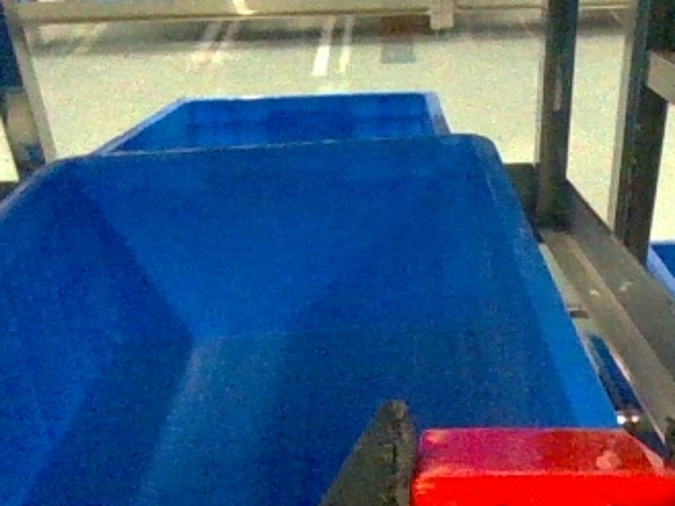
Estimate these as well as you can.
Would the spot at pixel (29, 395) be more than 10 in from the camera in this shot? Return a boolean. True
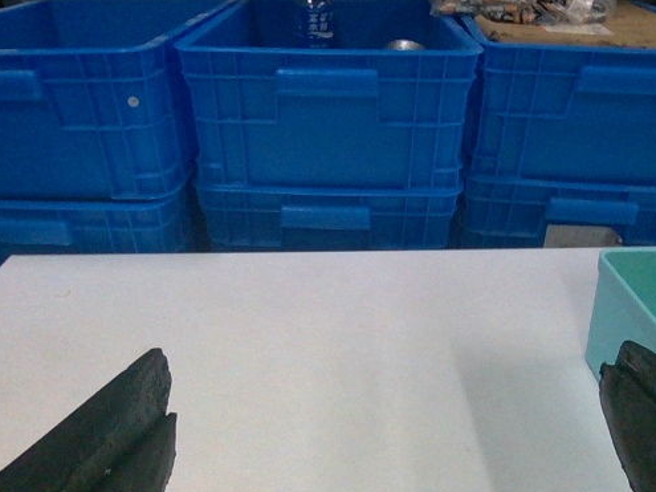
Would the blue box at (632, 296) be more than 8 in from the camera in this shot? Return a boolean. True
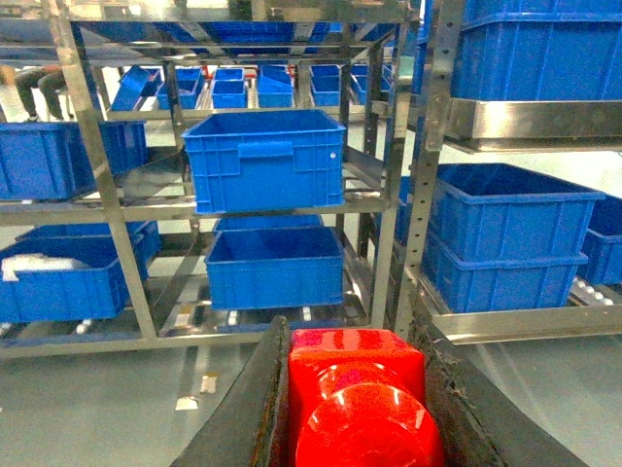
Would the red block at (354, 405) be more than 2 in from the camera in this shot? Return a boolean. True
